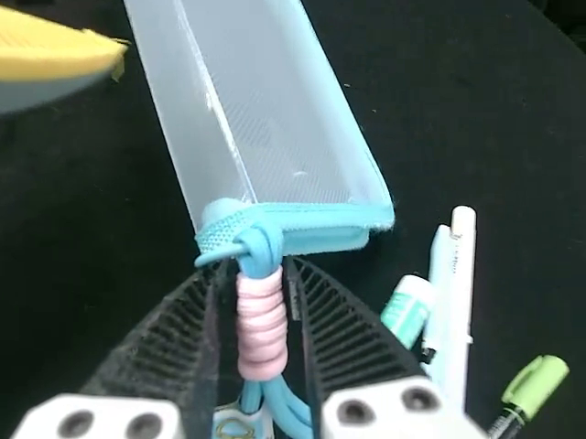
sensor-to-point at (367,337) distance (meters) = 0.092
the point at (349,258) depth (meters) = 0.233
the point at (262,299) camera range (meters) = 0.116
camera depth of the point at (549,158) (meters) = 0.304
the point at (38,128) or the point at (460,37) farther away = point at (460,37)
point-to-point distance the point at (460,37)–the point at (38,128) (meters) = 0.304
